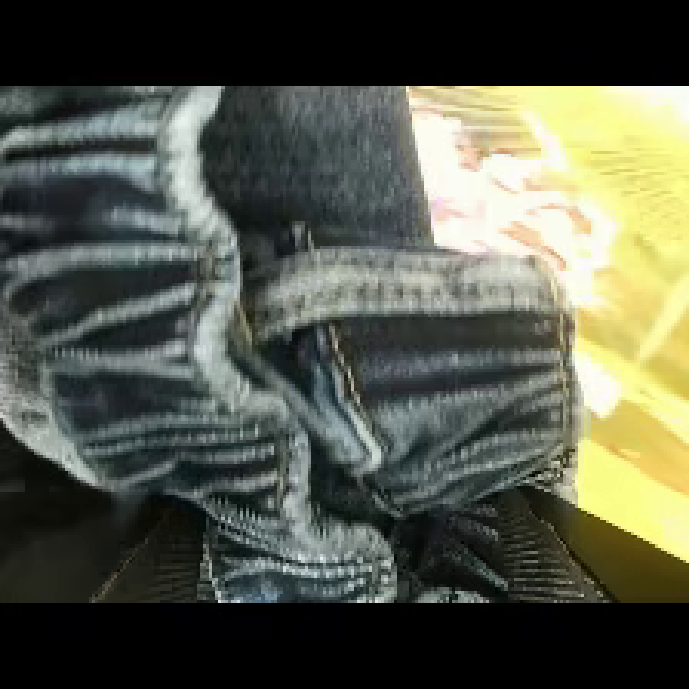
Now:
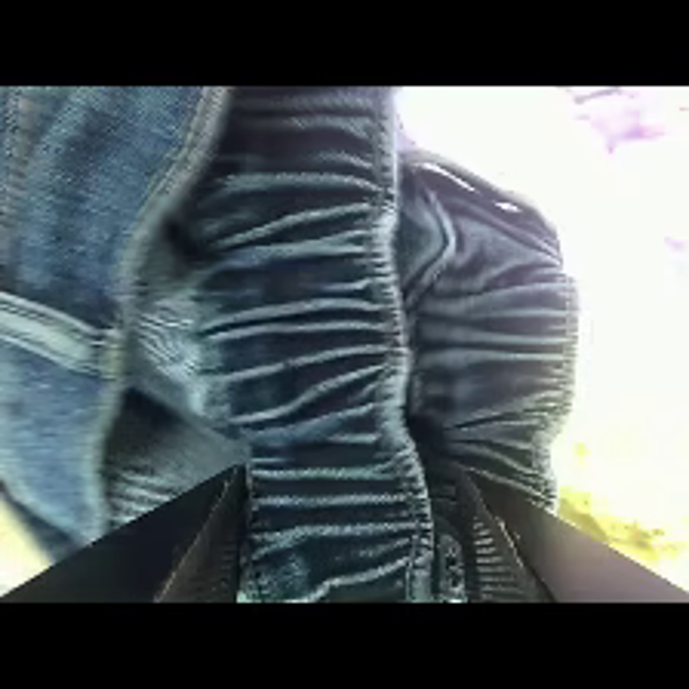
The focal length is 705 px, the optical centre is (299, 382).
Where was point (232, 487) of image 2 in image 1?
on the gripper
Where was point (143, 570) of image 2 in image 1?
on the gripper
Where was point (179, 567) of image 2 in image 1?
on the gripper
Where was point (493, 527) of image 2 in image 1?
on the gripper
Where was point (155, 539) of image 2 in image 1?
on the gripper
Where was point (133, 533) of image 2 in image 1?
on the gripper
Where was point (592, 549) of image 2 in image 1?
on the gripper
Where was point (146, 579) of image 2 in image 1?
on the gripper
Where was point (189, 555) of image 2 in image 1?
on the gripper
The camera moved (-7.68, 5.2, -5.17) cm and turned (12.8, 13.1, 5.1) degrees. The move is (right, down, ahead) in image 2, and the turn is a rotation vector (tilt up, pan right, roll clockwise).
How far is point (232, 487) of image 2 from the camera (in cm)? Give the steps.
In image 1: it moves with the camera, so can't triangulate
Depth by eye ≈ 15.3 cm
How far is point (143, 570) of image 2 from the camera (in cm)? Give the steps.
In image 1: it moves with the camera, so can't triangulate
Depth by eye ≈ 11.2 cm
